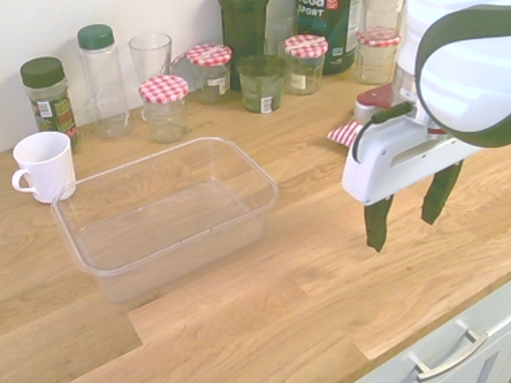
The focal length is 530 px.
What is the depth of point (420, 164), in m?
0.540
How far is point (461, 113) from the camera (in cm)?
36.3
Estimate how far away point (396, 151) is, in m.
0.507
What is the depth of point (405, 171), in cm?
53.2
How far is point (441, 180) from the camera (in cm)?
60.6
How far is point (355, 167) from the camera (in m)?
0.515
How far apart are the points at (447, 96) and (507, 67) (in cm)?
4.2
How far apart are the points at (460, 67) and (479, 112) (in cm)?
3.2
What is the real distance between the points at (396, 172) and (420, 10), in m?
0.157
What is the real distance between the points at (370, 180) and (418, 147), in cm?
6.5
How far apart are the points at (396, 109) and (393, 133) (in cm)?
2.3
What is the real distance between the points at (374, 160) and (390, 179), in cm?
4.2
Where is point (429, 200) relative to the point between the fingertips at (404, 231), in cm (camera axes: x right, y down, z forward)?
3.1, -3.7, 0.2
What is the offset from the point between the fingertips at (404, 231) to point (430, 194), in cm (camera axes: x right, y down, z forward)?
3.0, -4.5, -0.4
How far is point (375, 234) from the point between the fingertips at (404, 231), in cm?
5.7
